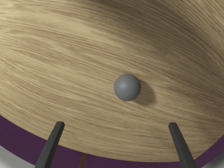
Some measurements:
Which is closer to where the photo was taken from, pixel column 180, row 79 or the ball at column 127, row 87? the ball at column 127, row 87
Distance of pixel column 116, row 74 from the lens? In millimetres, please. 183 mm
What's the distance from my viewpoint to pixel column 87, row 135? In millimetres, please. 265 mm
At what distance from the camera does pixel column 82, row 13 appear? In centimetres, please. 13.9 cm
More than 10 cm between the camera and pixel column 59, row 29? yes
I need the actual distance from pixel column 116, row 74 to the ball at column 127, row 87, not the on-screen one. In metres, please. 0.040 m
